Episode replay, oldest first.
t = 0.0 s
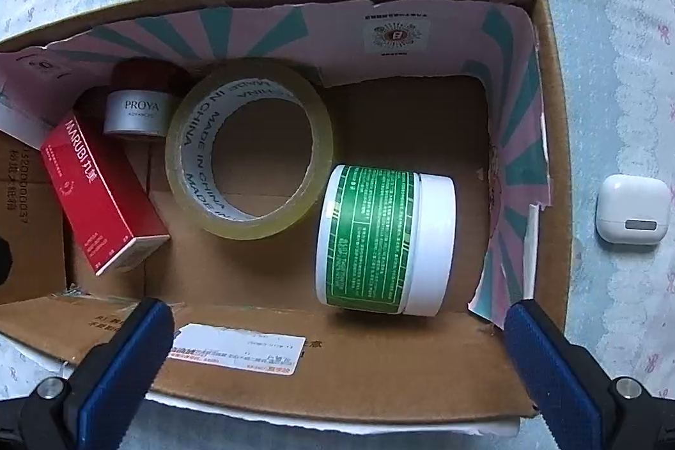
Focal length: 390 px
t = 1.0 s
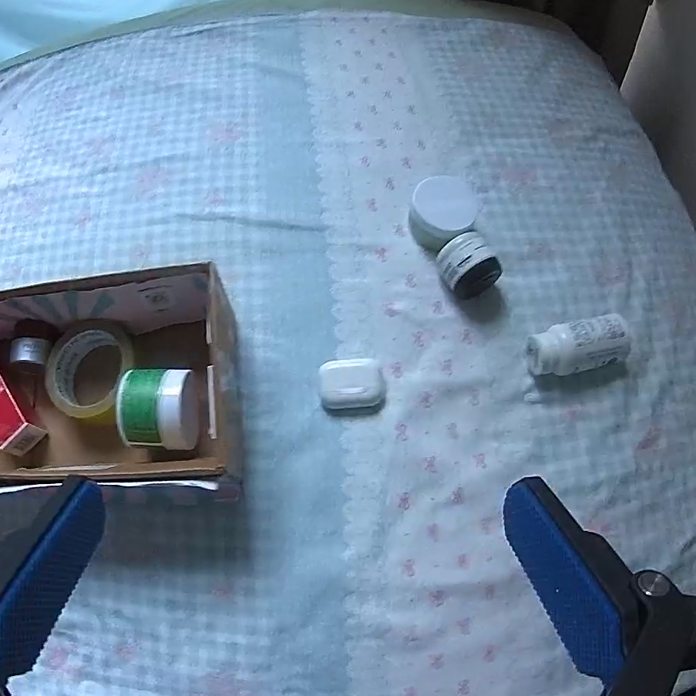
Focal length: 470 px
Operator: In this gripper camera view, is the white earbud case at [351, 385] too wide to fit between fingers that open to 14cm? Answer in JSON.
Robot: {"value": false}
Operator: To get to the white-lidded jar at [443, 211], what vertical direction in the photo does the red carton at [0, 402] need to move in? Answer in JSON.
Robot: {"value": "up"}
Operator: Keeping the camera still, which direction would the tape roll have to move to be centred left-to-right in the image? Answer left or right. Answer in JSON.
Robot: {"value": "right"}
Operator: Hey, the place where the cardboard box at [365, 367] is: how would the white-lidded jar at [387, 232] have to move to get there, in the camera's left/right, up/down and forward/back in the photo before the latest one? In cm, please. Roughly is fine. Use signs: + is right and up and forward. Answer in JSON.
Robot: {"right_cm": -1, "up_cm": -6, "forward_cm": 0}
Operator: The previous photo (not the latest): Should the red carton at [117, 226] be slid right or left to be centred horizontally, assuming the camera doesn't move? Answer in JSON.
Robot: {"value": "right"}
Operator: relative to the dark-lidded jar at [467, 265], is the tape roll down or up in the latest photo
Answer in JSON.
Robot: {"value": "down"}
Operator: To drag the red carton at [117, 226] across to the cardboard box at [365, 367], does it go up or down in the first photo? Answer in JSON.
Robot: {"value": "down"}
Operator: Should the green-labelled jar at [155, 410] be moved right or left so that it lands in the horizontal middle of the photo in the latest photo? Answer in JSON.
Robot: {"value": "right"}
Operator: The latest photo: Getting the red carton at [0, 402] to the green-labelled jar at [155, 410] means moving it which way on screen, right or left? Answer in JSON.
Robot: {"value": "right"}
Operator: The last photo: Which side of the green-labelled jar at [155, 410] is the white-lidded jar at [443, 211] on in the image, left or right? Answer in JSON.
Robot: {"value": "right"}
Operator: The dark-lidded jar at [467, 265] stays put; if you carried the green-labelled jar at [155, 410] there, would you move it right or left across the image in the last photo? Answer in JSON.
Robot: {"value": "right"}
